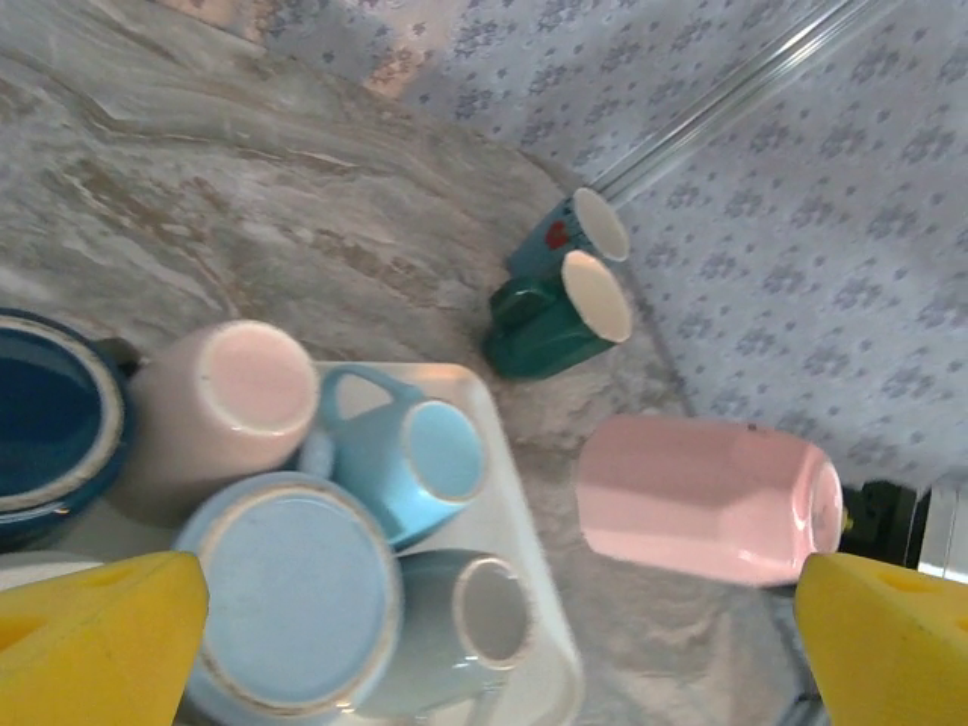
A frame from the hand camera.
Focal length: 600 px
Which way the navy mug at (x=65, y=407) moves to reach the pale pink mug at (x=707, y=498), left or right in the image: right.
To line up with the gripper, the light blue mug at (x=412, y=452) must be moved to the right in this image.
